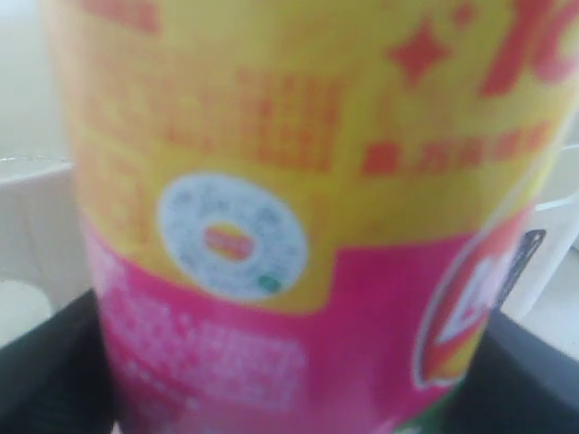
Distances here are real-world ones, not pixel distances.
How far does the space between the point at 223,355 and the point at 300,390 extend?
0.010 meters

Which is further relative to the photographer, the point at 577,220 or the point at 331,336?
the point at 577,220

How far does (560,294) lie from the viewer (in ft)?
0.957

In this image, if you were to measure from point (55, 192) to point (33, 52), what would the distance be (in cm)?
24.3

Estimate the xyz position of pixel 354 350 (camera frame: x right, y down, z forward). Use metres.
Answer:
(0.008, 0.016, 0.063)

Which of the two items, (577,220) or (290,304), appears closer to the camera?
(290,304)

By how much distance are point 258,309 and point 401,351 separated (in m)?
0.019

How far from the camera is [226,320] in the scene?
6.3 cm

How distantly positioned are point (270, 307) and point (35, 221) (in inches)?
3.01

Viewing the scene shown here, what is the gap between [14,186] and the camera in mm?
109

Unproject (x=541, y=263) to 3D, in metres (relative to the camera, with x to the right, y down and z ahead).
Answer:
(0.111, 0.021, 0.237)

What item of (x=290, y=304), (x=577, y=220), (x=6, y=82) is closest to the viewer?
(x=290, y=304)

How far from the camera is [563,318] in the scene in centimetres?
27.9

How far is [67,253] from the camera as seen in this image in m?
0.124

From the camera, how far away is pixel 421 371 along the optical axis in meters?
0.070

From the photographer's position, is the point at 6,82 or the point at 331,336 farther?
the point at 6,82

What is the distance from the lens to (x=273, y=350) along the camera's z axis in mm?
63

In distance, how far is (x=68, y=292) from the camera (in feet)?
0.434

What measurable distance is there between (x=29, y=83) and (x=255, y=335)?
1.023ft

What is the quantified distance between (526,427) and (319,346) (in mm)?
34

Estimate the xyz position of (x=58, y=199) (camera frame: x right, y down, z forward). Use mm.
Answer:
(-50, -4, 114)

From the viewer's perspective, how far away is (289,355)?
6.3 cm

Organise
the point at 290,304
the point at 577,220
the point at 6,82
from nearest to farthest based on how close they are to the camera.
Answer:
the point at 290,304 < the point at 577,220 < the point at 6,82
